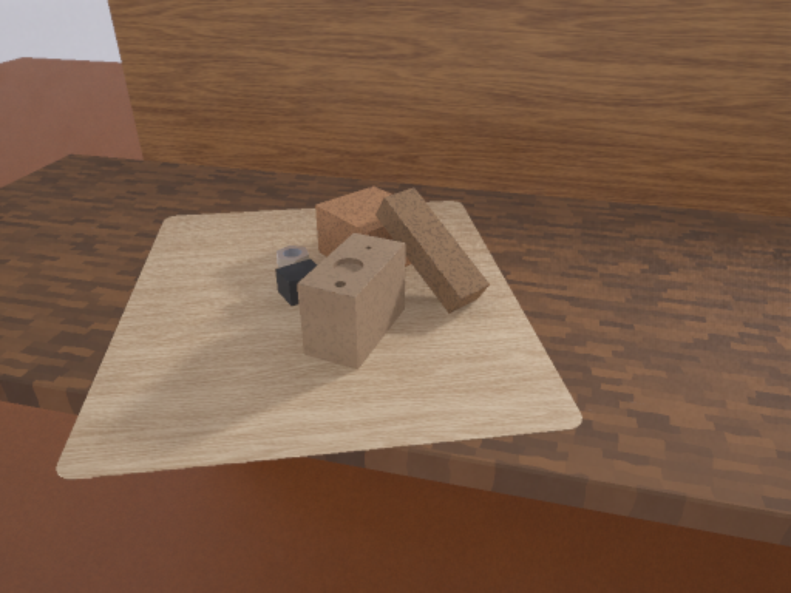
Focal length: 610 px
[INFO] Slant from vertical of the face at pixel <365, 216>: 90°
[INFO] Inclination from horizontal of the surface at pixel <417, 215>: 31°
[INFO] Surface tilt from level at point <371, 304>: 90°
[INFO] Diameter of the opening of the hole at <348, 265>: 2.6 cm
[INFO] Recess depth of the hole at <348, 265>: 0.5 cm
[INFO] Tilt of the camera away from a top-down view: 58°
